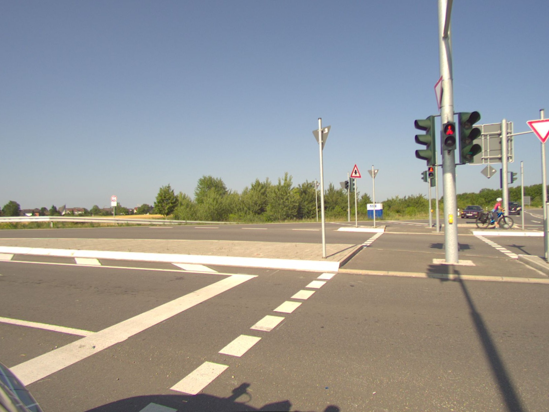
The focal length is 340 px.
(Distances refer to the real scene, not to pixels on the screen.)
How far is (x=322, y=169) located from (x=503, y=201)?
1620 cm

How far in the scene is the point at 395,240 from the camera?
44.2ft

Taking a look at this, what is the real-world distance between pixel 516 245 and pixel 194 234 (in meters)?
13.4

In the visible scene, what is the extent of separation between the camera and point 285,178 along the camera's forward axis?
127 feet

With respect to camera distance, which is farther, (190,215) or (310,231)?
(190,215)

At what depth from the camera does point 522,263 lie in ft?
25.0

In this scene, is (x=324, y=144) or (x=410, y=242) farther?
(x=410, y=242)

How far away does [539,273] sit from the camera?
659 centimetres

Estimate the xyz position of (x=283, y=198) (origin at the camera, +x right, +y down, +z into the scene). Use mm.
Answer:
(997, -749, 37650)

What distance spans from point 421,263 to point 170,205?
3443 centimetres

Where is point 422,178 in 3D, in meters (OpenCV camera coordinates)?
(8.69, -1.57, 20.11)

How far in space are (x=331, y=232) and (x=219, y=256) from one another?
1011cm

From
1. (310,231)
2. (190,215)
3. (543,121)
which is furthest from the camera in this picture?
(190,215)

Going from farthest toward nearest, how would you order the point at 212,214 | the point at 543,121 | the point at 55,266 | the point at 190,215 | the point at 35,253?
the point at 212,214 → the point at 190,215 → the point at 35,253 → the point at 55,266 → the point at 543,121

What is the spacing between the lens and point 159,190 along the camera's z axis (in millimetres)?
39012

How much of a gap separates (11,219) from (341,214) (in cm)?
3255

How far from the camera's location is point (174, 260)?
29.0 ft

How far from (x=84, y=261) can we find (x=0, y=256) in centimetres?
355

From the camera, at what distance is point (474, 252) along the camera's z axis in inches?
384

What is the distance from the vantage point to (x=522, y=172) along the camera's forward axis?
16.4 m

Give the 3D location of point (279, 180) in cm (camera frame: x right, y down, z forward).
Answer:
(56, -290, 3935)

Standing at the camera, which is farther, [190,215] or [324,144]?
[190,215]

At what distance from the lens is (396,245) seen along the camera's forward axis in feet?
39.1
